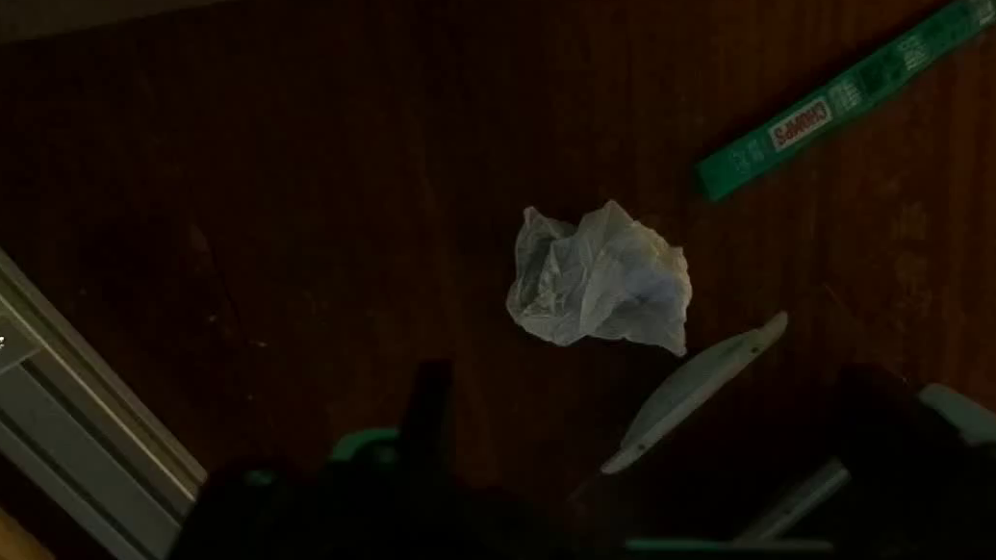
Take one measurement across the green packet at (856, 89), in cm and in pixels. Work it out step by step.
Actual size ~ 3.5 cm
Edge pixels: (844, 70), (870, 110)
Size in pixels = sqrt((870 - 844)**2 + (110 - 70)**2) = 48 px
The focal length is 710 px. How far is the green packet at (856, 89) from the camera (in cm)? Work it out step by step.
Depth = focal length * actual size / size in pixels = 710 * 3.5 / 48 = 51.8 cm
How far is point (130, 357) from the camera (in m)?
0.533
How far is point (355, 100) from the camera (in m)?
0.483
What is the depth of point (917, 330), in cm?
62.5
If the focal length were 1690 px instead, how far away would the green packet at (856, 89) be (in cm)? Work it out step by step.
Depth = focal length * actual size / size in pixels = 1690 * 3.5 / 48 = 123.2 cm
